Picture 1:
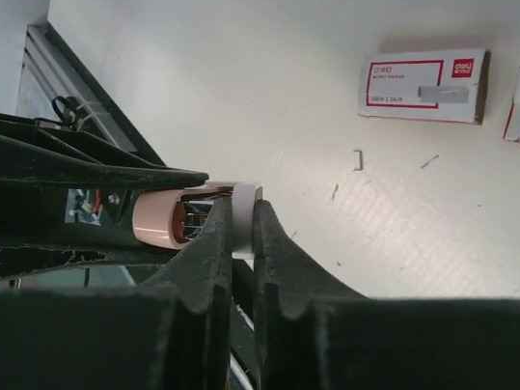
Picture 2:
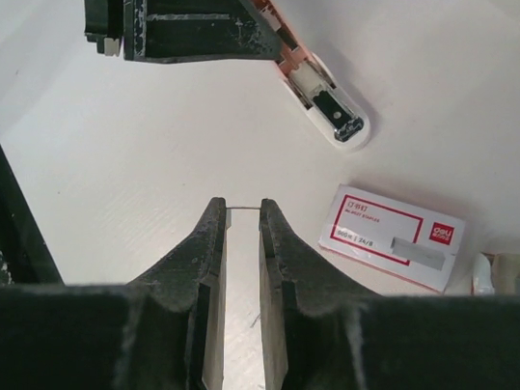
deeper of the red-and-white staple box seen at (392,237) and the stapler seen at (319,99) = stapler
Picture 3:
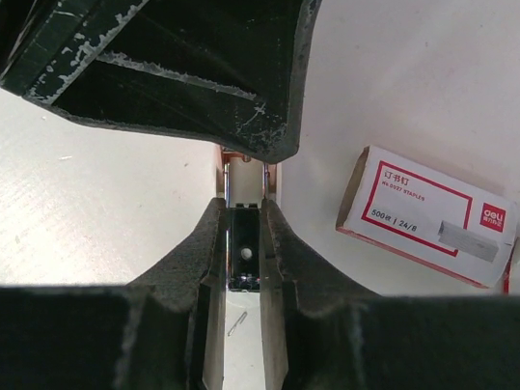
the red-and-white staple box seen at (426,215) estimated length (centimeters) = 7.1
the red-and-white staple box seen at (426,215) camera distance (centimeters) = 16.8
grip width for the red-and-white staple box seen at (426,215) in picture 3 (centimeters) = 3.9
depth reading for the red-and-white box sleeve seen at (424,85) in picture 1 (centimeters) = 22.4
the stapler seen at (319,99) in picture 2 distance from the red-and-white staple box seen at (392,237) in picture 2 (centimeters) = 9.0
